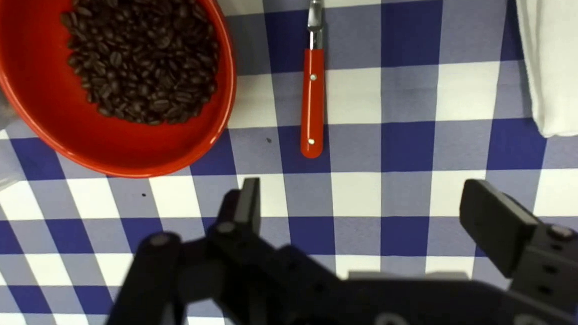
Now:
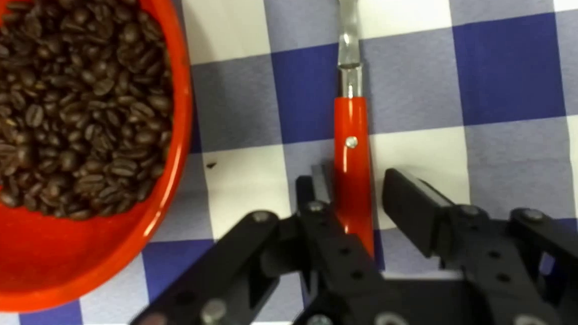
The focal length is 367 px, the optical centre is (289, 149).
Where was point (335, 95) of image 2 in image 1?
[305, 47]
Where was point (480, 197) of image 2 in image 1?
[386, 109]
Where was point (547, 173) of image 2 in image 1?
[424, 96]
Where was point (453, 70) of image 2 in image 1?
[378, 32]
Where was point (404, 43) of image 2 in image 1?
[350, 12]
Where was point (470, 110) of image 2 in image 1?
[386, 57]
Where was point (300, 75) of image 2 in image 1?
[283, 29]
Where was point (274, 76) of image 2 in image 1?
[267, 29]
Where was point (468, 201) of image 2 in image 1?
[380, 111]
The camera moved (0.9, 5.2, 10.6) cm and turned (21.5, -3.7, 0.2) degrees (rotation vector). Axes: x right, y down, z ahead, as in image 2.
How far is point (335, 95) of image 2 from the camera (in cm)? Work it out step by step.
Match in image 1: (305, 47)
Lens distortion: small
With the camera's turn undone = (305, 47) rotated by (-21.5, 3.7, -0.2) degrees = (328, 187)
Shift in y = 187 - 95 = 92 px
Pixels from centre = 187 - 149 = 38 px
Depth = (focal length * move down - pixels from centre * move ahead) / shift = (367 * 5.2 - 38 * 10.6) / 92 = (1908.4 - 402.8) / 92 = 1505.6 / 92 = 16.4 cm
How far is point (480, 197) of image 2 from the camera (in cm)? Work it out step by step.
Match in image 1: (386, 109)
Lens distortion: small
With the camera's turn undone = (386, 109) rotated by (-21.5, 3.7, -0.2) degrees = (416, 250)
Shift in x = 416 - 480 = -64 px
Pixels from centre = 416 - 289 = 127 px
Depth = (focal length * move right - pixels from centre * move ahead) / shift = (367 * 0.9 - 127 * 10.6) / (-64) = (330.3 - 1346.2) / (-64) = -1015.9 / (-64) = 15.9 cm
